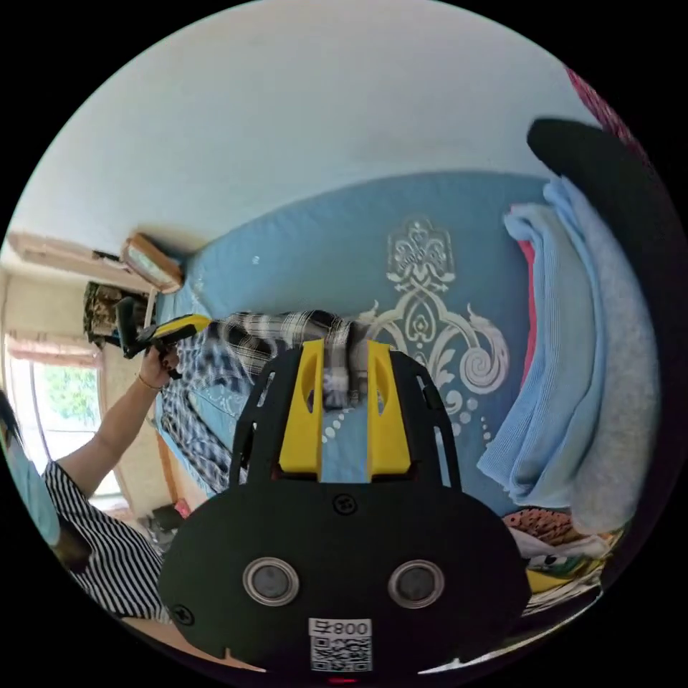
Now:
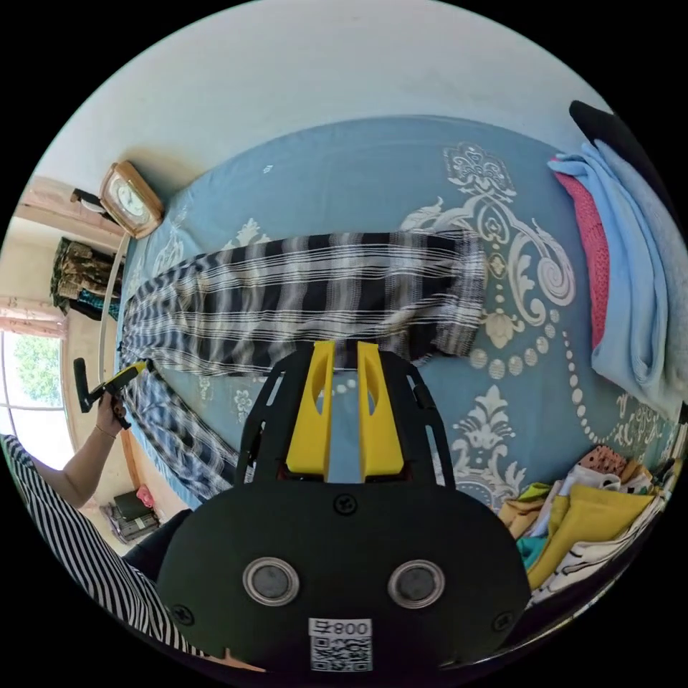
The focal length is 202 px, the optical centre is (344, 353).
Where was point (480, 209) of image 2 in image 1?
[411, 307]
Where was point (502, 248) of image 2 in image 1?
[425, 346]
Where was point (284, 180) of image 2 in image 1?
[267, 276]
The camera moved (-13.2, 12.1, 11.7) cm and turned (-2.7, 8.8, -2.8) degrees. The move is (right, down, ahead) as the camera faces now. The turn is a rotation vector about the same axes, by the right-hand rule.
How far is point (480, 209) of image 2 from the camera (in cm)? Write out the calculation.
In image 1: (411, 307)
Lens distortion: too large to triangulate
Depth ≈ 20.7 cm
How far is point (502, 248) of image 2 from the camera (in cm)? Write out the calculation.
In image 1: (425, 346)
Lens distortion: too large to triangulate
Depth ≈ 20.1 cm
